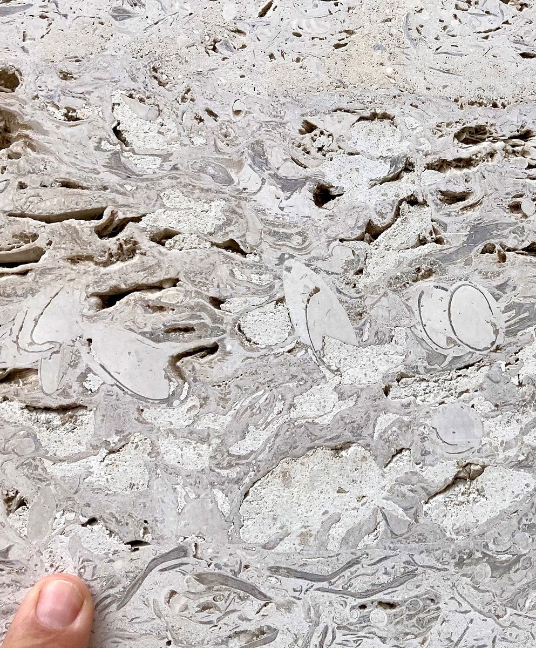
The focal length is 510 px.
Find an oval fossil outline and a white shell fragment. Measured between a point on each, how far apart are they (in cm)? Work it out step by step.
Oval fossil outline: pixel (450, 324), depth ≈ 15.0 cm
White shell fragment: pixel (459, 318), depth ≈ 15.0 cm
Gap across the image ≈ 0.3 cm
Depth gap = 15.0 - 15.0 = 0.0 cm
Distance = √(gap across the image² + depth gap²) = √(0.3² + 0.0²) = 0.3 cm
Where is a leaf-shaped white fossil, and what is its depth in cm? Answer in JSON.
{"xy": [315, 308], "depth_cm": 14.7}
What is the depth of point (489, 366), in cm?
14.9
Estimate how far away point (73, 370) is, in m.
0.143
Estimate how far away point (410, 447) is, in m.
0.147
